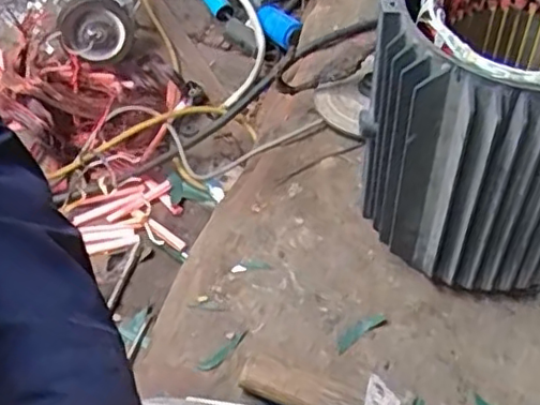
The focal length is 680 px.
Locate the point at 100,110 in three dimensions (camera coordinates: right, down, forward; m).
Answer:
(-0.242, -0.132, 0.985)

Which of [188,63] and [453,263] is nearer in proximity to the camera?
[453,263]

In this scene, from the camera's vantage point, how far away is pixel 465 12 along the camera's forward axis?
0.633 metres

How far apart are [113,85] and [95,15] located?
5.08 inches

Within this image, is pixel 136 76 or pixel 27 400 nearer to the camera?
pixel 27 400

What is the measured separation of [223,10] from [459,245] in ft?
2.662

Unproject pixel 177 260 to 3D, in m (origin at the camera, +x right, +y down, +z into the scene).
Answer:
(-0.121, 0.076, 0.916)

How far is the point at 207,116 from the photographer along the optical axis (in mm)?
1069

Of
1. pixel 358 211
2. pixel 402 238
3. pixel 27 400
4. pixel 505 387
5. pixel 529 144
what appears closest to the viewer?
pixel 27 400

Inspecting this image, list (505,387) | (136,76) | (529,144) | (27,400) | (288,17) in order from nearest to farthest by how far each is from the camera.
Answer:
(27,400), (529,144), (505,387), (136,76), (288,17)

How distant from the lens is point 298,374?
60.2cm

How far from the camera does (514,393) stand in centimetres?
60.6

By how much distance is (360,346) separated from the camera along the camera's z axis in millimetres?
645

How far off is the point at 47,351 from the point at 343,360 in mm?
392

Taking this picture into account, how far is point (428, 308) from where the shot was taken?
0.669 metres

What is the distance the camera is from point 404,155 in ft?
1.895

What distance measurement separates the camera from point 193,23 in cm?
127.6

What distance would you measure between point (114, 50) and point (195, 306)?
0.563 metres

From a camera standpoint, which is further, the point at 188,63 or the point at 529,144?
the point at 188,63

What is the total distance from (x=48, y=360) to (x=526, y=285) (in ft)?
1.641

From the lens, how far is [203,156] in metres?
1.046

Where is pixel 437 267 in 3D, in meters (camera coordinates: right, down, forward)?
(0.163, 0.063, 0.652)
